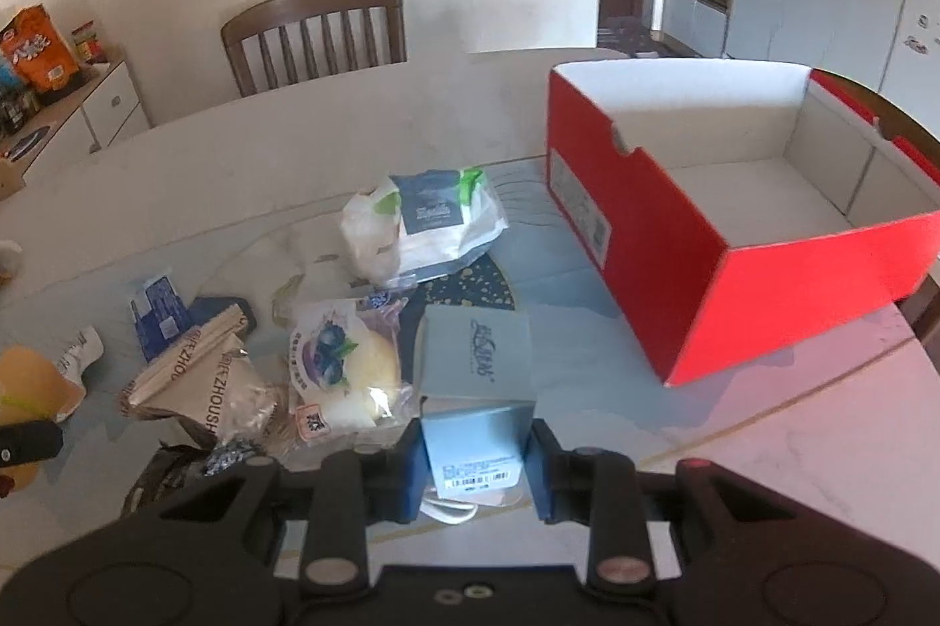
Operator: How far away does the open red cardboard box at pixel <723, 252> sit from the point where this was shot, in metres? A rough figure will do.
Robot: Somewhere near 0.20 metres.
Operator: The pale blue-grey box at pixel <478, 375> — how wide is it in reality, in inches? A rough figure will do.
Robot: I'd say 1 inch.
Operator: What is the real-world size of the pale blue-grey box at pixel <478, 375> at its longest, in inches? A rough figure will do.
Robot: I make the pale blue-grey box at pixel <478, 375> about 2 inches.
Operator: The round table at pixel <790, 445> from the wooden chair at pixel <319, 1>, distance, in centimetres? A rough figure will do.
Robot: Just about 125 centimetres.
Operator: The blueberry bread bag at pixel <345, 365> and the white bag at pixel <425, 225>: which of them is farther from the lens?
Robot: The white bag, by depth.
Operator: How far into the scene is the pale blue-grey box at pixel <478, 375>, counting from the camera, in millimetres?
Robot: Looks like 120 millimetres.
